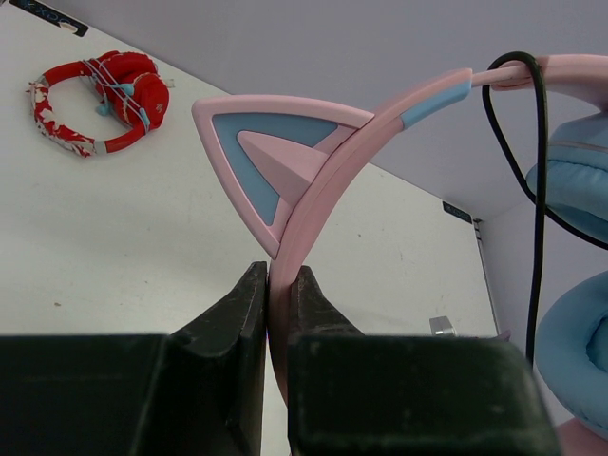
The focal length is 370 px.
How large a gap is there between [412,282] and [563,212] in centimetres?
66.5

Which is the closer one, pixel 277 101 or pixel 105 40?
pixel 277 101

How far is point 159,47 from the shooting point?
687mm

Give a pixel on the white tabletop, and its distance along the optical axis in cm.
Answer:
(113, 237), 51.5 cm

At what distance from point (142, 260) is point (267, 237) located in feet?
1.498

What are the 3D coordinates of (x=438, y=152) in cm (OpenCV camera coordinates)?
(32.6, -18.2, 85.6)

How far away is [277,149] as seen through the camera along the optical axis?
107 millimetres

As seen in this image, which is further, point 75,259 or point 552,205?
point 75,259

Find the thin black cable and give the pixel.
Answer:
(539, 191)

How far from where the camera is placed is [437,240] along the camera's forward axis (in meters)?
0.890

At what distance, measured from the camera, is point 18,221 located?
465 millimetres

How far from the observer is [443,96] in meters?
0.103

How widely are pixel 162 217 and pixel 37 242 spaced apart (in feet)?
0.537

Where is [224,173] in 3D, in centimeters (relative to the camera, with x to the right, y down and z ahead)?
(-2.1, -1.7, 10.8)

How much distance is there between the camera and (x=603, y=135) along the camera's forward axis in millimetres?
124

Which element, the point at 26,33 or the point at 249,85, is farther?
the point at 249,85

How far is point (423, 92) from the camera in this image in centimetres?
10.3

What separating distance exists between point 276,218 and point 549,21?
0.718 metres

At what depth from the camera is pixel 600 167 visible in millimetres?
123
